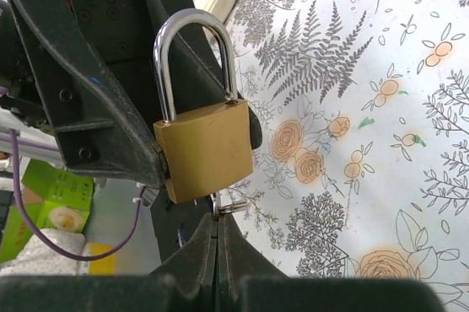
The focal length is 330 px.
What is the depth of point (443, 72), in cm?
19.6
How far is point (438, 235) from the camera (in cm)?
17.7
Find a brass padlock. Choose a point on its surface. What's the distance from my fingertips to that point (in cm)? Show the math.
Where the fingertips would meet: pixel (219, 217), depth ≈ 14.9 cm
Brass padlock: pixel (206, 145), depth ≈ 12.1 cm
Forward = object depth − fingertip depth = 12.1 − 14.9 = -2.8 cm
Right of the fingertips ≈ -0.4 cm
Down from the fingertips ≈ -3.0 cm
Total distance = √(forward² + right² + down²) = √((-2.8)² + (-0.4)² + (-3.0)²) = 4.1 cm
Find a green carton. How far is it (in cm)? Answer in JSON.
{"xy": [57, 196], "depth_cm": 83.6}
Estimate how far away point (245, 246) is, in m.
0.100
